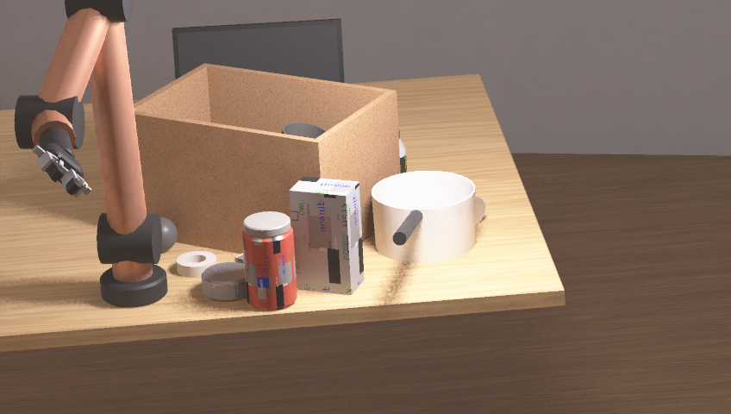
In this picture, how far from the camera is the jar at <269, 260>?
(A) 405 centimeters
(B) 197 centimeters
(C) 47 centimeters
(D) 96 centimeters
A

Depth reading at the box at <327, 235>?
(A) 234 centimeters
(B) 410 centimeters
B

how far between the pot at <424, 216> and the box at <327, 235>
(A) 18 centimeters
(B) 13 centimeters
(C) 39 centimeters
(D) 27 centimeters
A

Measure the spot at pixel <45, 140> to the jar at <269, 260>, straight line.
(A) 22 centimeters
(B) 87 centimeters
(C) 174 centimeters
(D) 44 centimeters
D

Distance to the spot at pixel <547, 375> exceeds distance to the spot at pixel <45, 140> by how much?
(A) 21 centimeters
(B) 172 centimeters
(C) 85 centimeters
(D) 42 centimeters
B

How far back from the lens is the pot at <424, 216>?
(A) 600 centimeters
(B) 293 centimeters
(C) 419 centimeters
C

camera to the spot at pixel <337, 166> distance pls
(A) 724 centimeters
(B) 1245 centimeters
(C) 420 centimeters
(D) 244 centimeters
C

